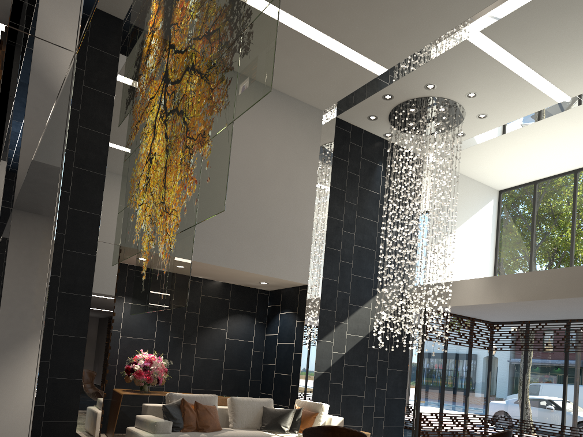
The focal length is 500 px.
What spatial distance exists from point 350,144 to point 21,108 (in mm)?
7649

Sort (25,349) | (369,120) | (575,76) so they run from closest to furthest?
1. (25,349)
2. (575,76)
3. (369,120)

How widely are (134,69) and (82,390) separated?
3957 millimetres

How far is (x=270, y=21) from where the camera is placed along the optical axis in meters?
3.14

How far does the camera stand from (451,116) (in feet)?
29.6

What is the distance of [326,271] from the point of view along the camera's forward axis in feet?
29.3

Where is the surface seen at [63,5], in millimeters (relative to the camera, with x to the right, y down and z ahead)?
(-1005, -909, 2473)

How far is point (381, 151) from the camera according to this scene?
33.5 feet

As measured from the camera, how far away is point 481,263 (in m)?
11.4

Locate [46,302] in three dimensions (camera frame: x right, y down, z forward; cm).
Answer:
(-121, 41, 242)

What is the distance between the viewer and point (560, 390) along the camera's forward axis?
9.54 metres

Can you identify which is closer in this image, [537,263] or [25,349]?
[25,349]

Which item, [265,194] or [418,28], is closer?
[418,28]

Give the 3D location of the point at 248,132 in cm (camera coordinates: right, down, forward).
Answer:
(-69, -133, 857)

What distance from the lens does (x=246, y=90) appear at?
3.23 meters

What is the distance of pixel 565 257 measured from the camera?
1038cm

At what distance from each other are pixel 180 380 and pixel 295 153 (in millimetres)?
4401

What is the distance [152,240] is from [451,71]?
5.75 metres

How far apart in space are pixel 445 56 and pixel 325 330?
14.9ft

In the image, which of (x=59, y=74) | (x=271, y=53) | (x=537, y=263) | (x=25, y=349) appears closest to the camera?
(x=25, y=349)

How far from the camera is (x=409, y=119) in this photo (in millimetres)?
9536

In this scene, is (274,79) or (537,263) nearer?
(274,79)

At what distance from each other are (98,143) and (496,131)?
682 cm
